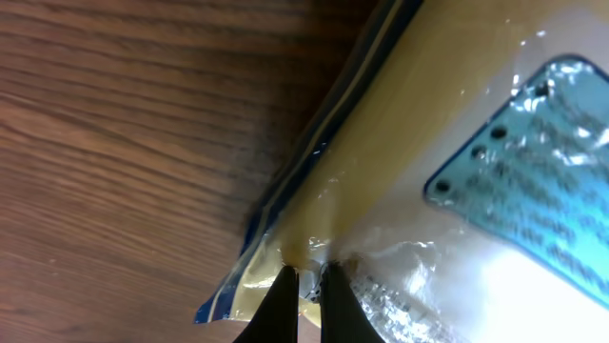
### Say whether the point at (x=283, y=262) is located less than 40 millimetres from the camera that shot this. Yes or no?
No

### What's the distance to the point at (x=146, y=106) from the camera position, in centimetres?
10 centimetres

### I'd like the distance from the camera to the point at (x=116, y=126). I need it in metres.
0.10 metres

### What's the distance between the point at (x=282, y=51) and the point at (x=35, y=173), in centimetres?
12 centimetres

